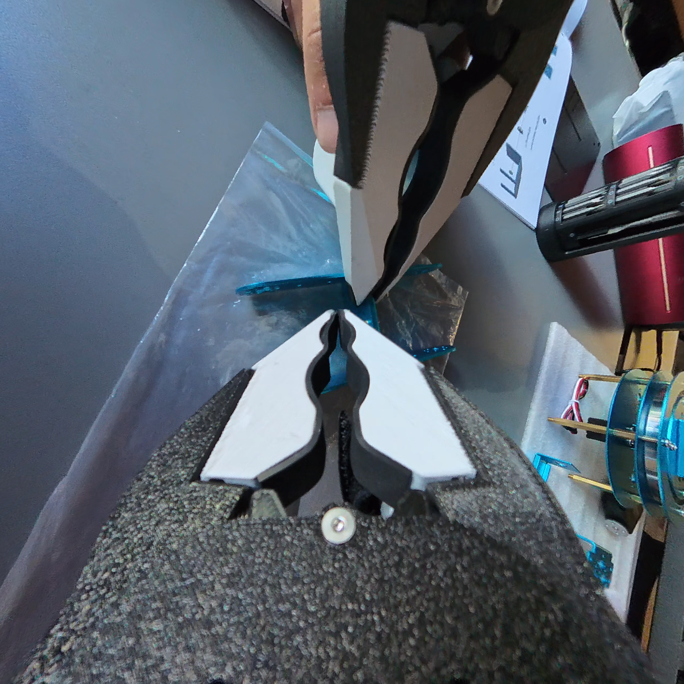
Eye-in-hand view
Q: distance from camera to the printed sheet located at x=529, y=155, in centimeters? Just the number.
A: 26.4
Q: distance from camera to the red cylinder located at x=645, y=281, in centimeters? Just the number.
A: 32.4
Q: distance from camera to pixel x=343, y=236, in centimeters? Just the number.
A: 12.5
